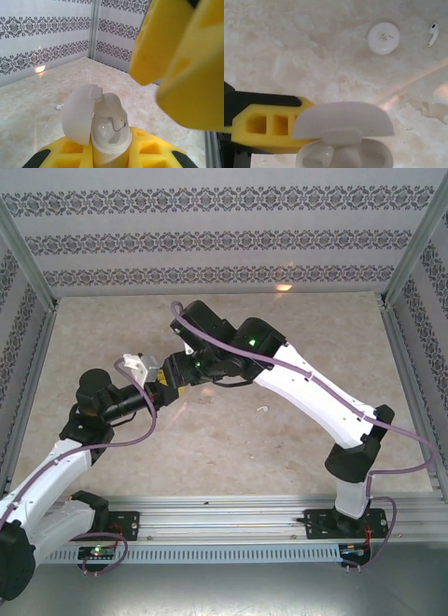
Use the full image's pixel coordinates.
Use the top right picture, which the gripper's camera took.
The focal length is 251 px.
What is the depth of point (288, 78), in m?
0.441
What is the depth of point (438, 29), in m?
0.372
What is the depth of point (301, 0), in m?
0.451
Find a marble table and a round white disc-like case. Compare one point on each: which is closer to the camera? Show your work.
Marble table: pixel (306, 32), depth ≈ 44.1 cm
Round white disc-like case: pixel (383, 39), depth ≈ 37.6 cm
Compare the depths: 37.6 < 44.1
Answer: round white disc-like case
